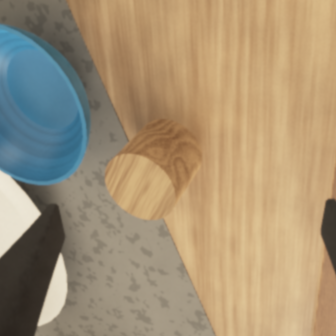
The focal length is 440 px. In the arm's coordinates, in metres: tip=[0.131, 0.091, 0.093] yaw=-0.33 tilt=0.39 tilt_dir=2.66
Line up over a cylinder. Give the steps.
Cylinder: at (154, 169)
Spot straight below the gripper: (279, 65)
Gap right in the image ~ -0.061 m
Gap up in the image ~ -0.056 m
Image right, in the arm's axes = (cos(yaw), sin(yaw)) = (cos(-0.33), sin(-0.33)) = (0.946, -0.324)
Image up, in the arm's axes = (-sin(yaw), cos(yaw)) = (0.324, 0.946)
Move = gap right * image right + gap up * image up = -0.061 * (0.946, -0.324) + (-0.056) * (0.324, 0.946) = (-0.076, -0.033) m
New position = tip + move = (0.131, 0.091) + (-0.076, -0.033) = (0.055, 0.058) m
Length of the move = sqrt((-0.076)**2 + (-0.033)**2) = 0.083 m
Lined up to begin with (within 0.02 m)? 0.083 >= 0.02, so no
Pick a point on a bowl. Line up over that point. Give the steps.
Bowl: at (16, 101)
Spot straight below the gripper: (279, 65)
Gap right in the image ~ -0.200 m
Gap up in the image ~ -0.053 m
Image right, in the arm's axes = (cos(yaw), sin(yaw)) = (cos(-0.33), sin(-0.33)) = (0.946, -0.324)
Image up, in the arm's axes = (-sin(yaw), cos(yaw)) = (0.324, 0.946)
Move = gap right * image right + gap up * image up = -0.200 * (0.946, -0.324) + (-0.053) * (0.324, 0.946) = (-0.206, 0.015) m
New position = tip + move = (0.131, 0.091) + (-0.206, 0.015) = (-0.075, 0.106) m
Length of the move = sqrt((-0.206)**2 + 0.015**2) = 0.207 m
Lined up to begin with (within 0.02 m)? 0.207 >= 0.02, so no
